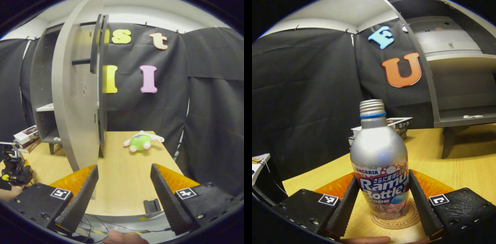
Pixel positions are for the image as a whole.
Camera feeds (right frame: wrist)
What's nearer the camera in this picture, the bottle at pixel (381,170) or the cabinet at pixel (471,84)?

the bottle

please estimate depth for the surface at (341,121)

83.3 cm

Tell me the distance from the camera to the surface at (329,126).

79.0 cm

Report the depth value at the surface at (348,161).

42.5 cm

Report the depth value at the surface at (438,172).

23.3 cm

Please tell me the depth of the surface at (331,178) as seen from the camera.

30.4 cm

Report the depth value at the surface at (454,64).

22.8 cm

